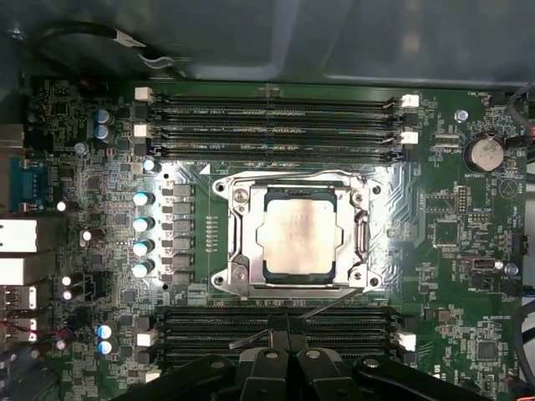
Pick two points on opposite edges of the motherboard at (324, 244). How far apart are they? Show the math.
True size ≈ 28.6 cm
Opposite edges: (38, 239), (526, 248)
Size in the image = √((526 − 38)² + (248 − 239)²) = 488 px
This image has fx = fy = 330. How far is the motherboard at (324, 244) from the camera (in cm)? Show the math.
Distance from the camera = focal length × true size ÷ size in the image = 330 × 28.6 ÷ 488 = 19.3 cm
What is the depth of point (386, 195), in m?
0.20
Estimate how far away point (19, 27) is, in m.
0.14
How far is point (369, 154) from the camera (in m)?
0.20
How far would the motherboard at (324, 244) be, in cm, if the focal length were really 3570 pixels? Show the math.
Distance from the camera = focal length × true size ÷ size in the image = 3570 × 28.6 ÷ 488 = 209.2 cm
